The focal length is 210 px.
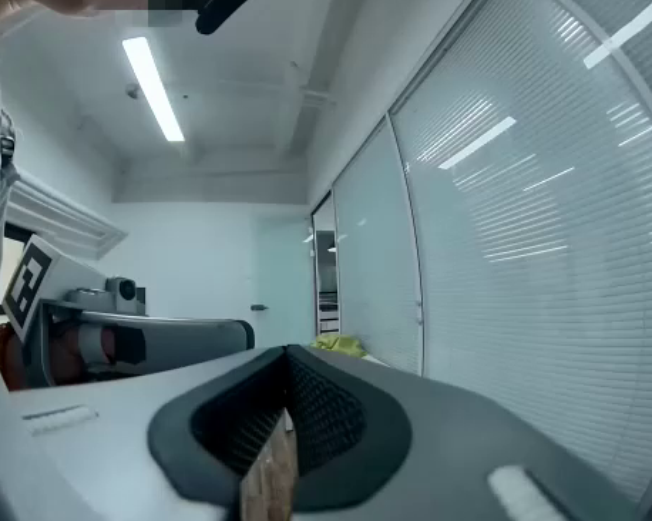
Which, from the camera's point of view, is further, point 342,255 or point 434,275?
point 342,255

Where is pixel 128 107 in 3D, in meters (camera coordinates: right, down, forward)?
(-2.372, -1.891, 1.578)

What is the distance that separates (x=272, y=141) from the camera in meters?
2.925

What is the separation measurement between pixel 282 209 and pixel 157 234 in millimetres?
1923

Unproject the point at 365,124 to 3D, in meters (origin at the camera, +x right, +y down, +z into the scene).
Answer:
(0.351, -1.103, 1.575)

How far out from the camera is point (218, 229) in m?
2.794

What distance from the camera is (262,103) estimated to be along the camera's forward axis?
2.173m

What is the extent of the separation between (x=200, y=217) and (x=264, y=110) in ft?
5.735

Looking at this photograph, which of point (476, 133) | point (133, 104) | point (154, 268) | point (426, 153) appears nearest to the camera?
point (476, 133)

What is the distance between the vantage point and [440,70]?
819mm

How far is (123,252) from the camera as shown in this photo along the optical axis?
2320 mm

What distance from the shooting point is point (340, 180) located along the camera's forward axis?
2.084 m

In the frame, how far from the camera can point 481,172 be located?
766mm

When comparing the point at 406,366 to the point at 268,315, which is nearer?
the point at 406,366

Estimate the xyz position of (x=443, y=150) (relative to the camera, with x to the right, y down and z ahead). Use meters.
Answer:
(0.592, -0.525, 0.934)

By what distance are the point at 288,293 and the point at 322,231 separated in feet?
3.473

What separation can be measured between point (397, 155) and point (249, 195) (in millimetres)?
2377

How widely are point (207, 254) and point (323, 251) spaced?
1.697m

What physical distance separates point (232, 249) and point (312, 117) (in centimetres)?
215.0

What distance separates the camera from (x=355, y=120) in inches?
67.14

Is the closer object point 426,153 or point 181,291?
point 426,153

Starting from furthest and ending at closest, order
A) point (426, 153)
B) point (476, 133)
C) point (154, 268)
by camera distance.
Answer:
point (154, 268), point (426, 153), point (476, 133)

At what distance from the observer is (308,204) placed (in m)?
3.217
